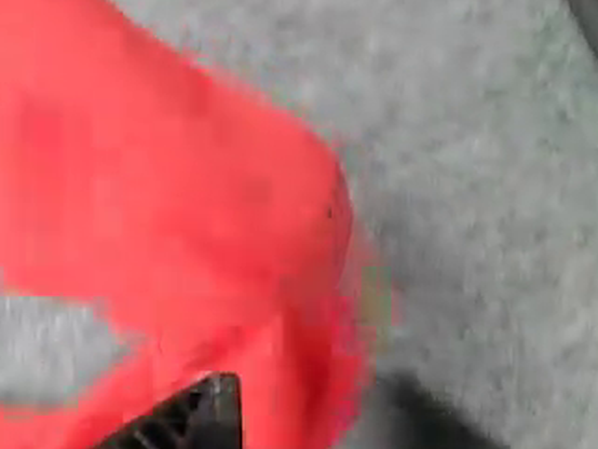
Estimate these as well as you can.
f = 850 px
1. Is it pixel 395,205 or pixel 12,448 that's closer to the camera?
pixel 12,448
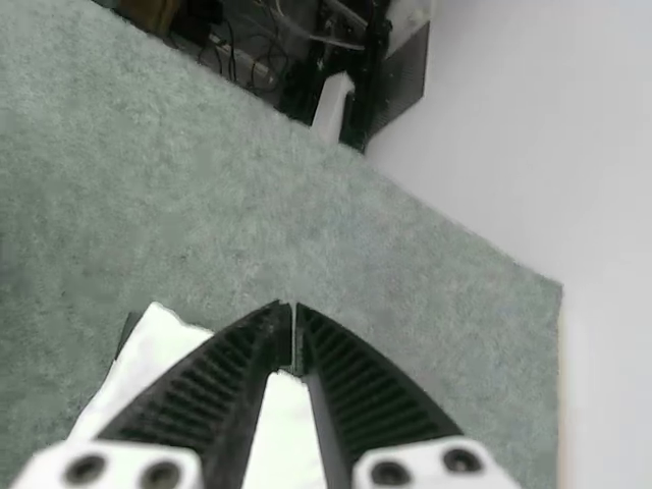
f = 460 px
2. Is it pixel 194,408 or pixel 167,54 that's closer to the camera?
pixel 194,408
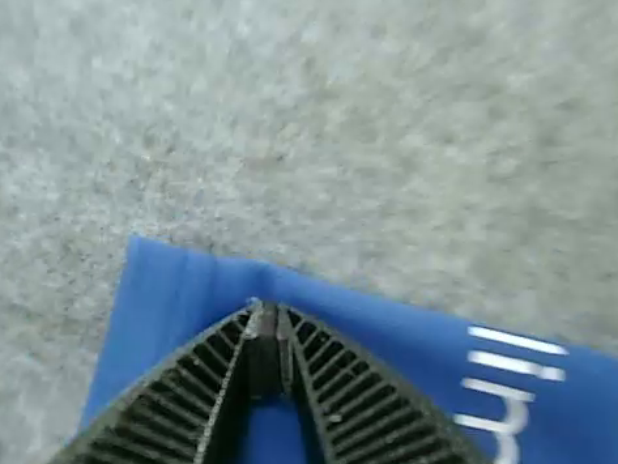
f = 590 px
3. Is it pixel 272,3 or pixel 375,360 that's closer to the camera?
pixel 375,360
